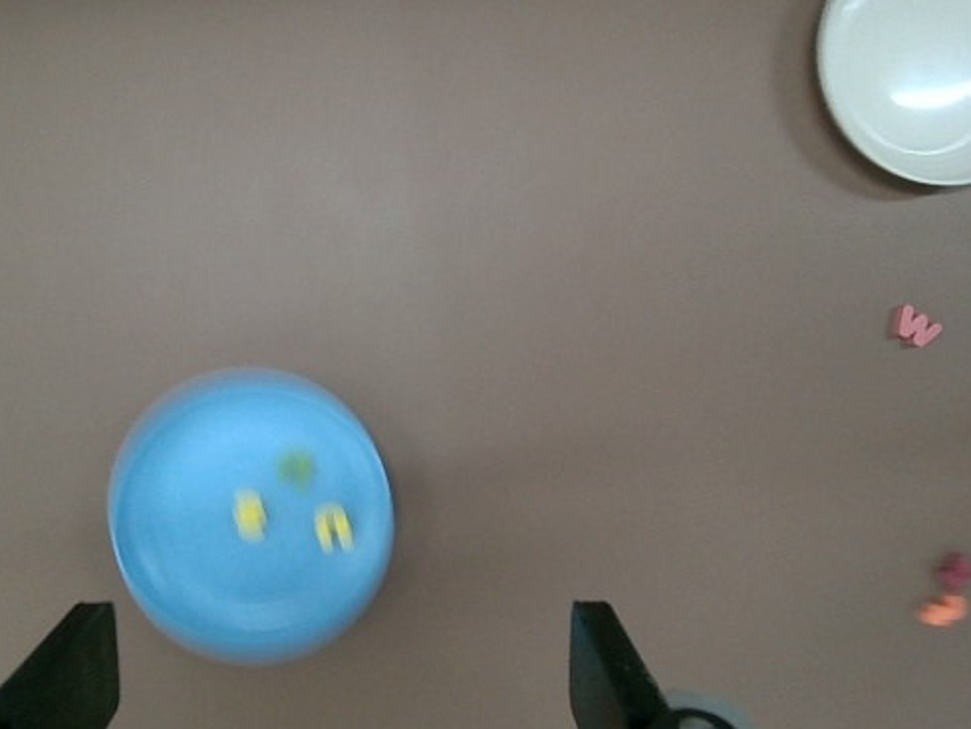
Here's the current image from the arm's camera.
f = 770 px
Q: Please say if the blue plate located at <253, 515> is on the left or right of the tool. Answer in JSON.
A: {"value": "left"}
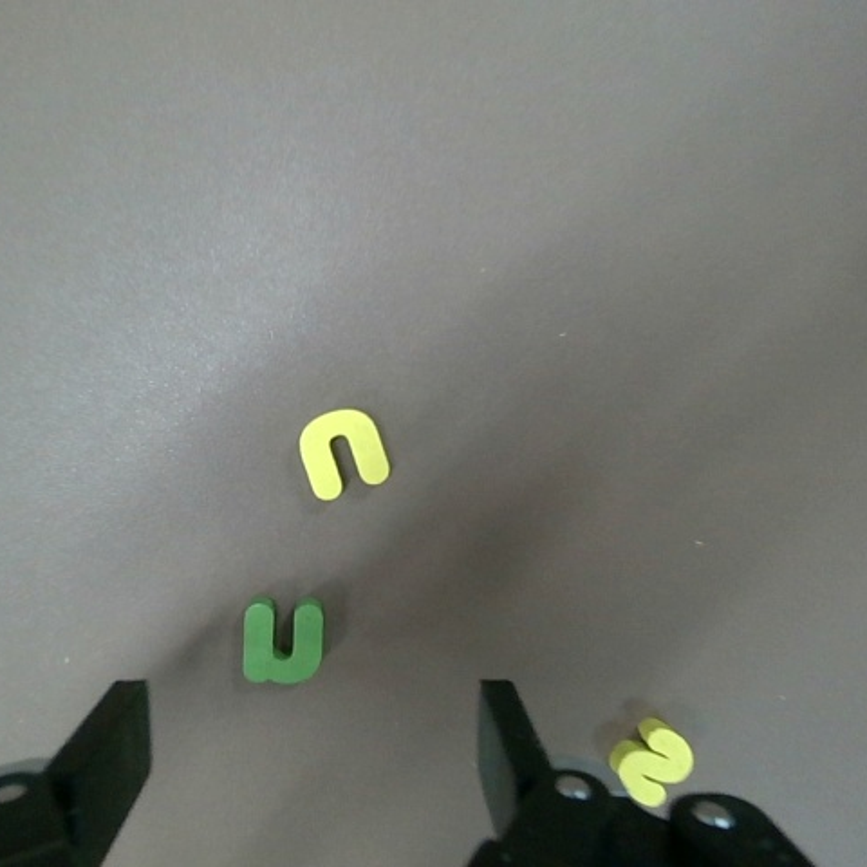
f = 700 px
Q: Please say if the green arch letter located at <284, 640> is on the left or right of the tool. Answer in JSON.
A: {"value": "left"}
